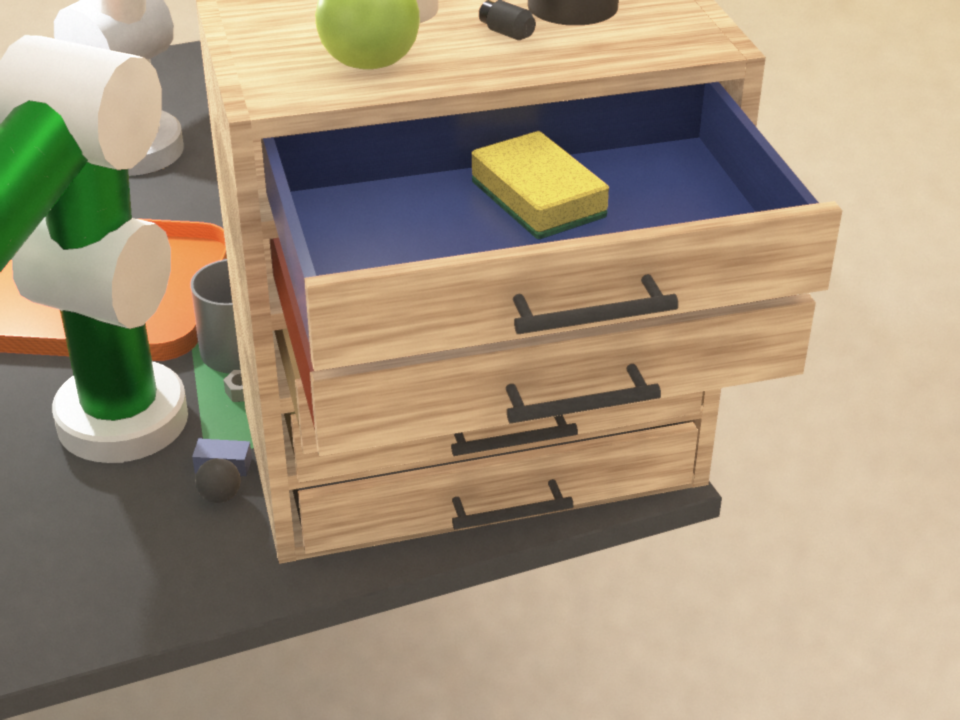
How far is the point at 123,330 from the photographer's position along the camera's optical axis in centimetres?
141.2

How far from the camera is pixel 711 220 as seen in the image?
3.328 feet

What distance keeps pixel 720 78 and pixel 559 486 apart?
1.367 ft

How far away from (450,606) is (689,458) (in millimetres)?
848

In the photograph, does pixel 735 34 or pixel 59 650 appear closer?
pixel 735 34

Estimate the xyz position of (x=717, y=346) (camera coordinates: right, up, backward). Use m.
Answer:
(0.175, 0.010, -1.093)

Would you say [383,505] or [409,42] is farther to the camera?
[383,505]

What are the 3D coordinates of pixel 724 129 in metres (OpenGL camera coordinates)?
(0.195, 0.184, -1.183)

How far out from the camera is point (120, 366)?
1431mm

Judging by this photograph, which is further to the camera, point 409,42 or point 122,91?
point 122,91

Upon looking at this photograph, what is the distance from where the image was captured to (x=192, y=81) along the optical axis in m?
2.105

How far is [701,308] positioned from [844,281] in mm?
1860

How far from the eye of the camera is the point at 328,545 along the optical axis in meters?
1.350

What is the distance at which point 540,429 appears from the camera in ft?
4.234

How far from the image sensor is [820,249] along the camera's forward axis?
41.08 inches

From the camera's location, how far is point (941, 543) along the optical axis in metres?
2.276

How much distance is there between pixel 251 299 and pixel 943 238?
208.8 cm
